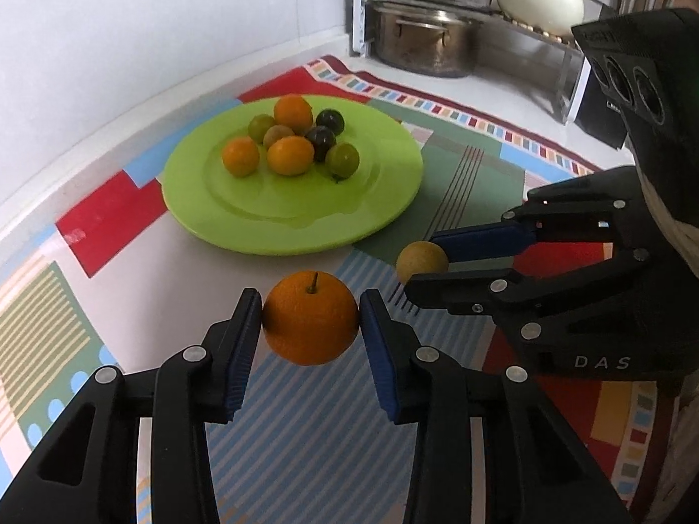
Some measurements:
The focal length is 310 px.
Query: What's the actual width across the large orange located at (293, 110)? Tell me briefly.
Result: Maybe 3.9 cm.
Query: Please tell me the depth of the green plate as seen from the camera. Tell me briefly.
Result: Around 21.9 cm.
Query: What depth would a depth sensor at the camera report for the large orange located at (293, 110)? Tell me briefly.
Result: Its depth is about 26.7 cm.
